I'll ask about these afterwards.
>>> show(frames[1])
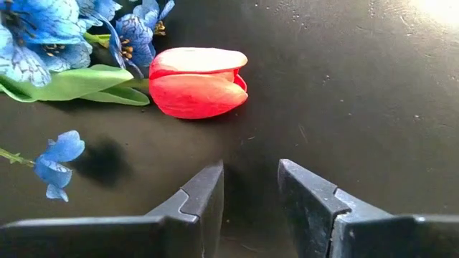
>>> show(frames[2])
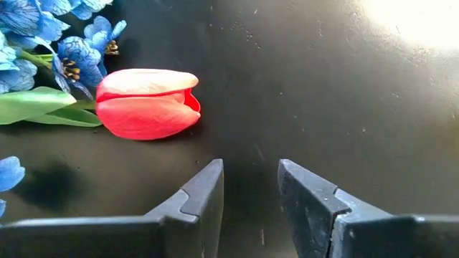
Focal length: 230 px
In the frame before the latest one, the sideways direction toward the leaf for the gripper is left.
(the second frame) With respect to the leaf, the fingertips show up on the right side of the frame.
